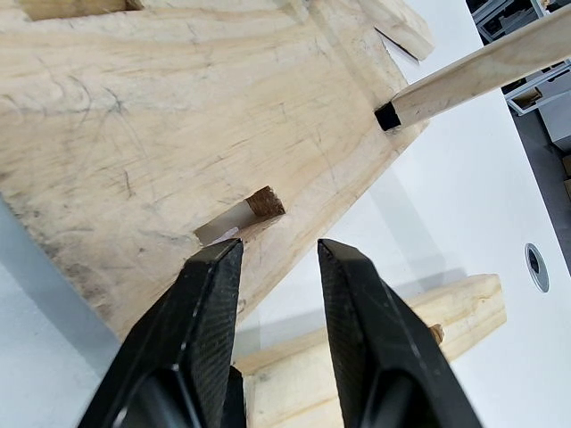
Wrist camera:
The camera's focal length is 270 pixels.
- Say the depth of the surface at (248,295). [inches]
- 4.3 inches.
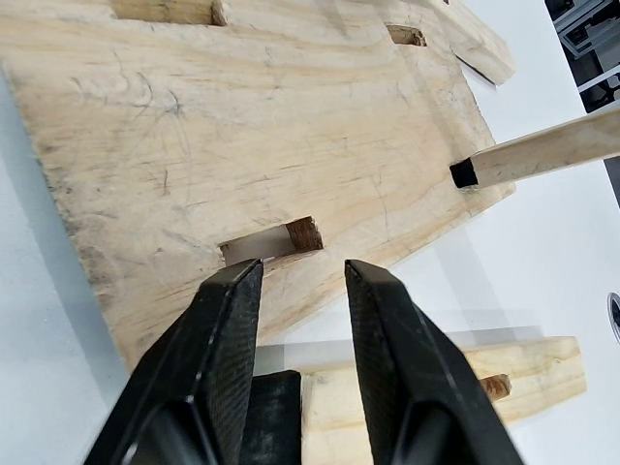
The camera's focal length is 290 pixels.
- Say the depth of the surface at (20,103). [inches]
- 3.3 inches.
